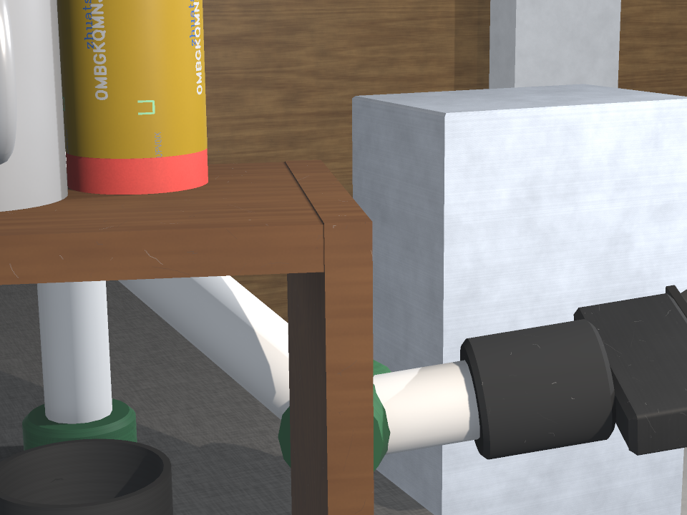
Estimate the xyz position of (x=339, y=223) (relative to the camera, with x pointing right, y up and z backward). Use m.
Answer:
(-0.001, 0.012, -0.458)

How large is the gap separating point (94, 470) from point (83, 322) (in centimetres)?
26.2

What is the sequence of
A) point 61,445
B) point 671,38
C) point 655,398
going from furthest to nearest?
point 671,38
point 655,398
point 61,445

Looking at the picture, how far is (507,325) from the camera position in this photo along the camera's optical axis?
1.72 metres

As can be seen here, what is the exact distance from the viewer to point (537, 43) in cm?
352.8

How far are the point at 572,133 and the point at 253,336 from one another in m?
1.09

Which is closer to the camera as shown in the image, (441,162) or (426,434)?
(426,434)

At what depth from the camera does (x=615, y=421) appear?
2.203 ft

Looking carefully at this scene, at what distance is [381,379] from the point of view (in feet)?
2.23

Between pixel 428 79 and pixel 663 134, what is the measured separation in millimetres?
2169

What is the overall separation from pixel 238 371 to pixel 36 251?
0.855 feet

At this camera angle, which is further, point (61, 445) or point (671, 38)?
point (671, 38)

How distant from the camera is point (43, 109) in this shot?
1.630 feet

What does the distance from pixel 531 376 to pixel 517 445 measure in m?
0.04

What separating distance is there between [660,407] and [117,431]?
0.36 meters

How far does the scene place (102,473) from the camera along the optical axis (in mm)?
558

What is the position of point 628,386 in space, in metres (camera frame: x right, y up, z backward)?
(0.148, -0.067, -0.662)

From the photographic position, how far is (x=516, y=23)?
348.7 cm

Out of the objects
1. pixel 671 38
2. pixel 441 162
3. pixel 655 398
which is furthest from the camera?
pixel 671 38

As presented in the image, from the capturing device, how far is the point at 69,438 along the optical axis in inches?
31.75

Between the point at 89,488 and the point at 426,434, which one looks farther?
the point at 426,434

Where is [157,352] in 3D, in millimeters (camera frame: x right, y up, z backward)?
(-161, -82, -1095)

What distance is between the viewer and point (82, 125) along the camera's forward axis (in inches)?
20.66
